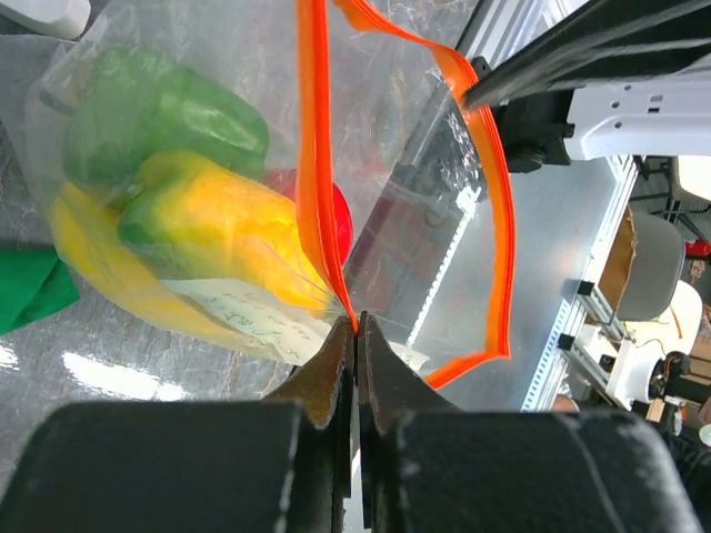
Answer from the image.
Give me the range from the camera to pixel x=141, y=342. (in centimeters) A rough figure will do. 33 centimeters
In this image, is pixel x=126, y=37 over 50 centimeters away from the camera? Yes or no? No
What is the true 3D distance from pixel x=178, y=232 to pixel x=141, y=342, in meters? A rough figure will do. 0.21 meters
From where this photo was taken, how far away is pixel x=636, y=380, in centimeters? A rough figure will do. 94 centimeters
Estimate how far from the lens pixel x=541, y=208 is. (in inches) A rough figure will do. 27 inches
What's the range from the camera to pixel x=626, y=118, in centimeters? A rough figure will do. 37 centimeters
